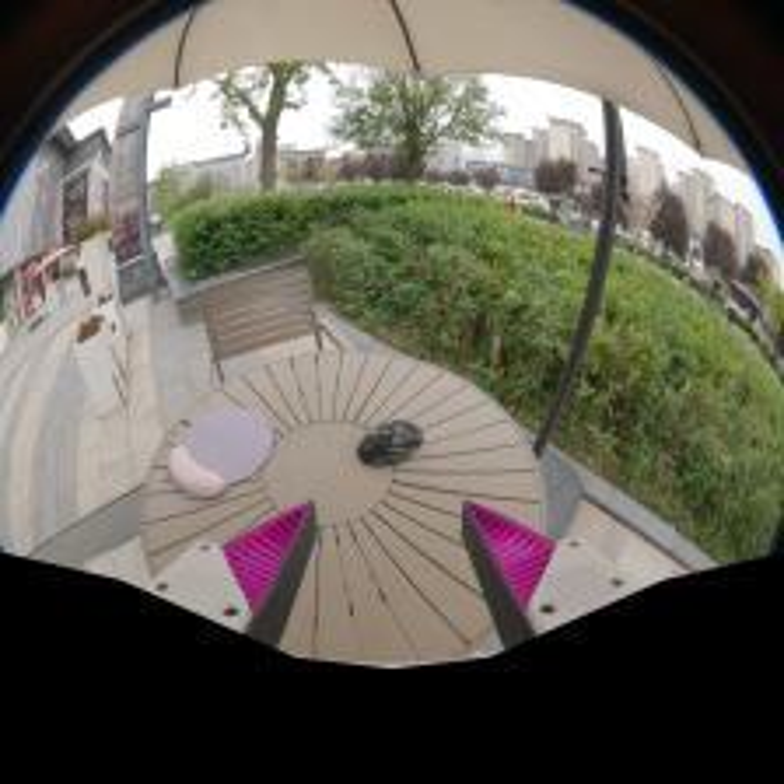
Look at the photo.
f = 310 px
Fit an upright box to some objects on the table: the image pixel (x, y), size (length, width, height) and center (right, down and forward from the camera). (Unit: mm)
1. purple mouse pad: [218, 449]; [223, 222, 28]; [-353, 117, 547] mm

